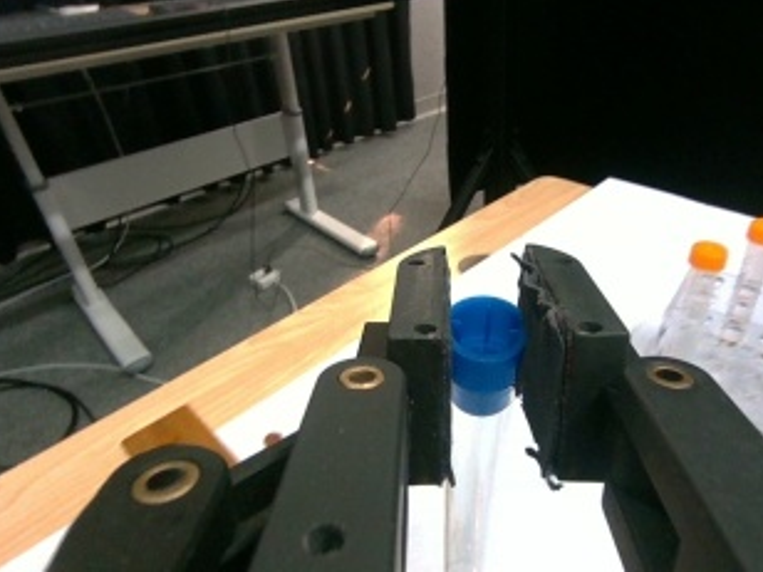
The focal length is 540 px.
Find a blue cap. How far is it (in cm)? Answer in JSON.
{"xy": [486, 318], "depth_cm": 9.7}
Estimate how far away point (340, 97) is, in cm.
239.7
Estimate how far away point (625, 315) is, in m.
0.47
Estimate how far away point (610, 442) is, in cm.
7.6
